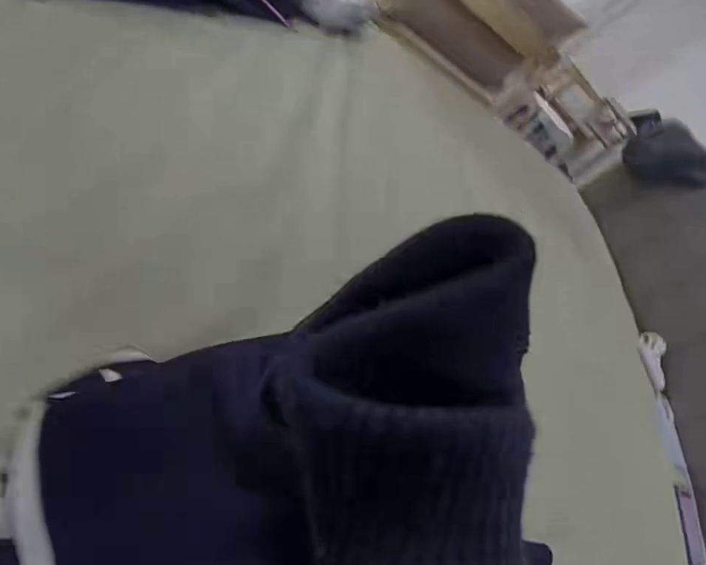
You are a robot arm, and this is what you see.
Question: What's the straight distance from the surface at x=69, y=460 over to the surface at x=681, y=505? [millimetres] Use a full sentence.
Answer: The distance of the surface at x=69, y=460 from the surface at x=681, y=505 is about 834 millimetres.

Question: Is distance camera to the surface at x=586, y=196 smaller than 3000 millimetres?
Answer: yes

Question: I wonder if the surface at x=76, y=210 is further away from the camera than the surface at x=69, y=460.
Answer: yes

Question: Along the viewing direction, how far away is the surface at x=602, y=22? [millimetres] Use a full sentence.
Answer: Along the camera's viewing axis, the surface at x=602, y=22 is 2838 millimetres out.

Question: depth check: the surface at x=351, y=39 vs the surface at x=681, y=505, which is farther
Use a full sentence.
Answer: Between the surface at x=351, y=39 and the surface at x=681, y=505, the one lying at greater depth is the surface at x=351, y=39.

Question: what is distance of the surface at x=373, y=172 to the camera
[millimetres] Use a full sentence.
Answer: In camera coordinates, the surface at x=373, y=172 has a depth of 474 millimetres.

